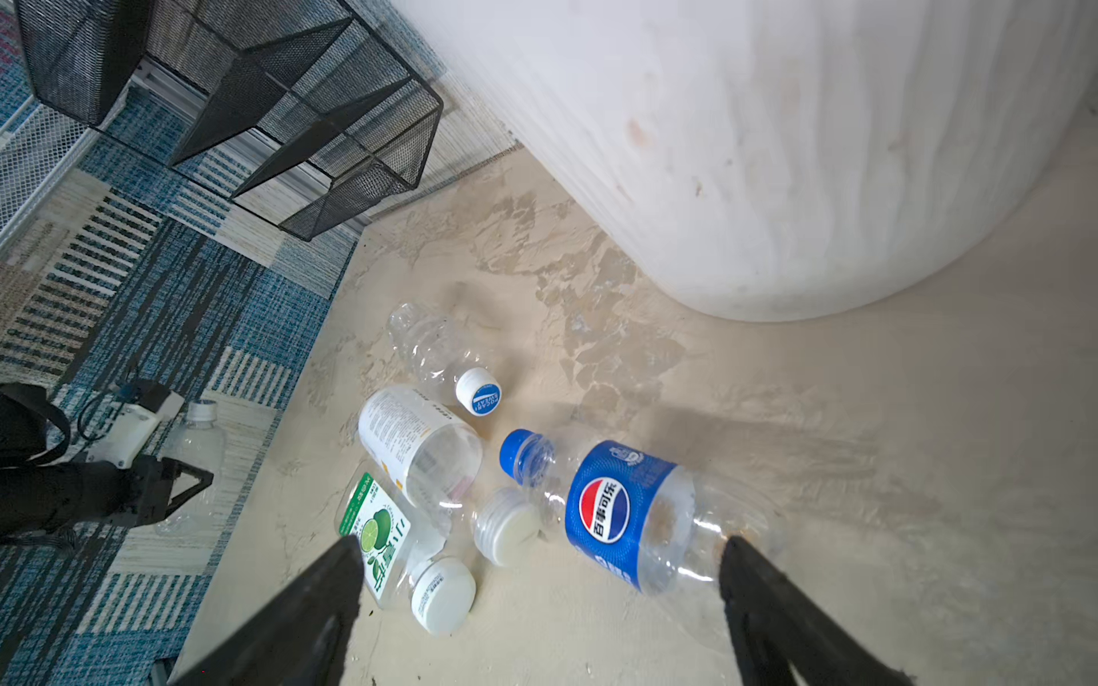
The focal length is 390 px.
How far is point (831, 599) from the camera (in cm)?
16.5
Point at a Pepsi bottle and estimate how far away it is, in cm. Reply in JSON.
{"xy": [649, 518], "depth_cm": 16.7}
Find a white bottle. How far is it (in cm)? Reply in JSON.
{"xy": [440, 353], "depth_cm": 32.0}
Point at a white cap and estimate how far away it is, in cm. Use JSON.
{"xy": [444, 591], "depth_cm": 25.1}
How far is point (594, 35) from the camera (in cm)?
9.8
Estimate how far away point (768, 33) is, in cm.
9.0
